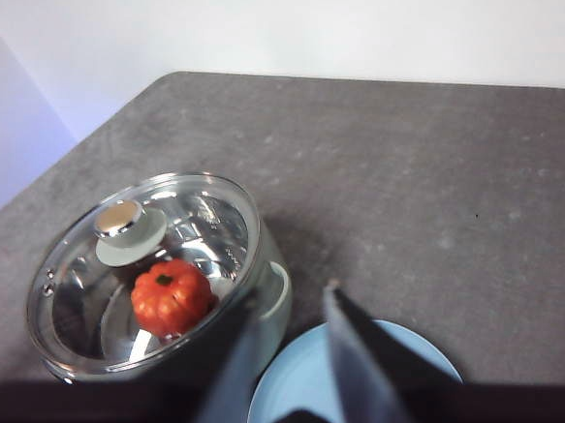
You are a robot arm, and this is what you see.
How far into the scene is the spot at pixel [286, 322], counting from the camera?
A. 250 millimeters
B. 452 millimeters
B

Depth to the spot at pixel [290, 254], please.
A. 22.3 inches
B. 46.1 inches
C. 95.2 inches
A

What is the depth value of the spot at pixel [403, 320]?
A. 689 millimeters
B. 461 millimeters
B

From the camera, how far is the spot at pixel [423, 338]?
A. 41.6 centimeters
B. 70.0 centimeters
A

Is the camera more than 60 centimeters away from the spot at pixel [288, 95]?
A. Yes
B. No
A

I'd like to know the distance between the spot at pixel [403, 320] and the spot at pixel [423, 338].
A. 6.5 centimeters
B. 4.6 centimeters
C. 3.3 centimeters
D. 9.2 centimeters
B

